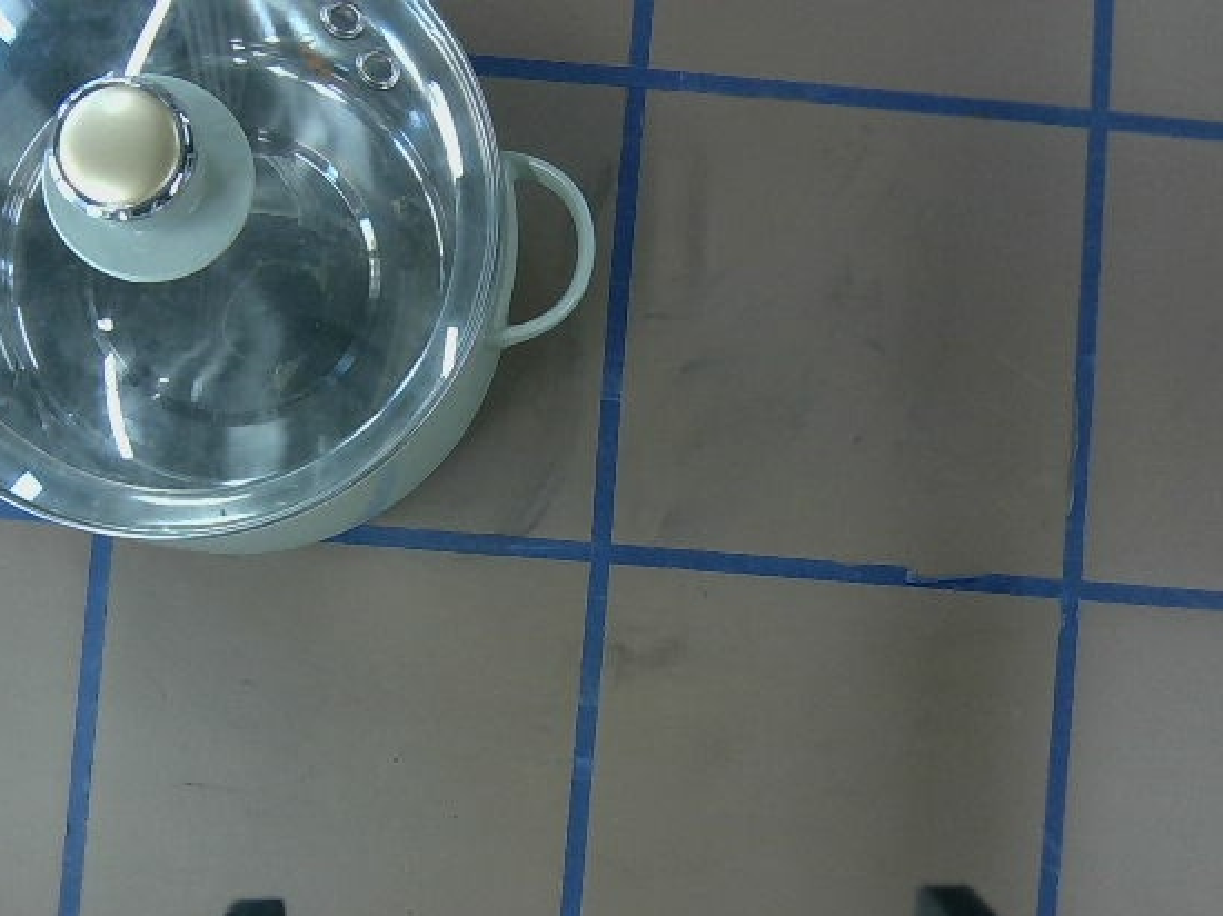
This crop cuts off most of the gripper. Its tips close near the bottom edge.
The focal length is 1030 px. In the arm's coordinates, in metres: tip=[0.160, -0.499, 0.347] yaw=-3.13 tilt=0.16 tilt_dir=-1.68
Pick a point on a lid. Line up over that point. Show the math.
Lid: at (167, 245)
Spot straight below the gripper: (531, 697)
Gap right in the picture: about -0.122 m
Gap up in the picture: about 0.166 m
Picture right, in the arm's axes = (cos(yaw), sin(yaw)) = (cos(-3.13), sin(-3.13)) = (-1.000, -0.012)
Picture up, in the arm's axes = (-sin(yaw), cos(yaw)) = (0.012, -1.000)
Move = gap right * picture right + gap up * picture up = -0.122 * (-1.000, -0.012) + 0.166 * (0.012, -1.000) = (0.124, -0.165) m
Goal = tip + move = (0.160, -0.499) + (0.124, -0.165) = (0.284, -0.664) m
Distance to move = sqrt(0.124^2 + (-0.165)^2) = 0.206 m
Lined up before moving (within 0.02 m)? 0.206 >= 0.02, so no
